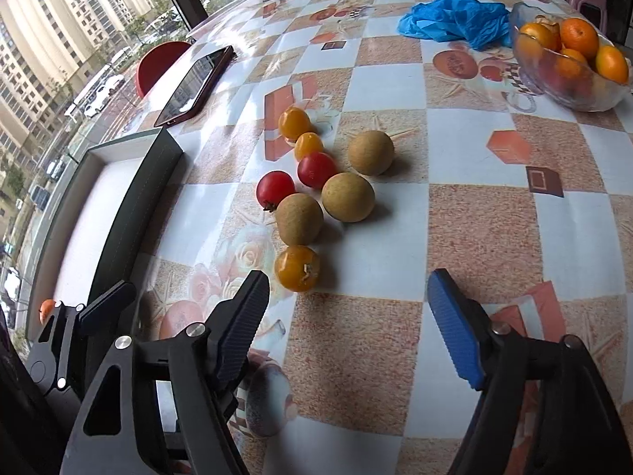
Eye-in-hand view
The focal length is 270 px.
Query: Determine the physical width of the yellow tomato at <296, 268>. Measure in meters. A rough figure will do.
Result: Approx. 0.02 meters
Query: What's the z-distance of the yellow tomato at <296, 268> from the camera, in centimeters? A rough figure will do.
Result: Approx. 12 centimeters
